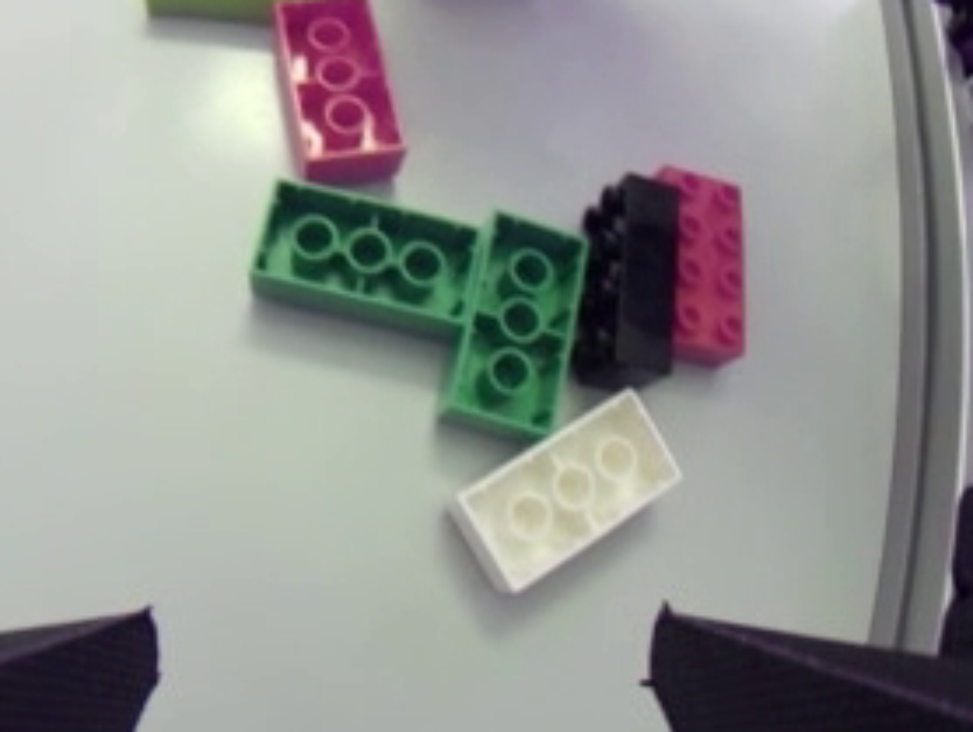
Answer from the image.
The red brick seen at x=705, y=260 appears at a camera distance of 24.5 centimetres.
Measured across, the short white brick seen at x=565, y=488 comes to 3.3 centimetres.
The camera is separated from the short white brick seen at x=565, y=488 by 22.6 centimetres.
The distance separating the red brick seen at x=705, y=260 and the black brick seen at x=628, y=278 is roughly 4.0 centimetres.
